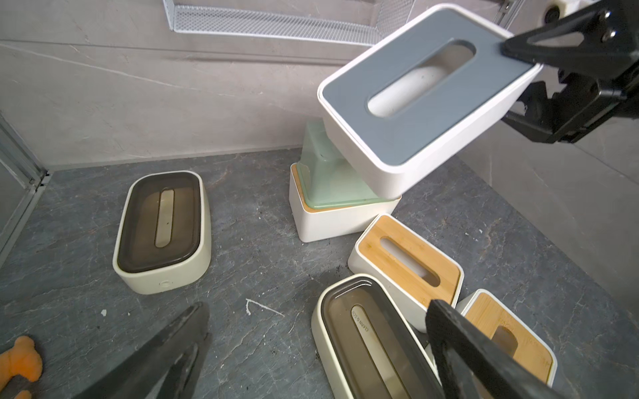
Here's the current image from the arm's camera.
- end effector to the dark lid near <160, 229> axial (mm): 233
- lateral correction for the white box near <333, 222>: right
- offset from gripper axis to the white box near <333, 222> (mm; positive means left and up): (-28, -158)
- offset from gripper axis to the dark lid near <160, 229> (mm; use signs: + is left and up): (255, -126)
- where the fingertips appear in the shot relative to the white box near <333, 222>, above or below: below
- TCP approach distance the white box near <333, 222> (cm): 30
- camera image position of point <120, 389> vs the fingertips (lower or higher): lower
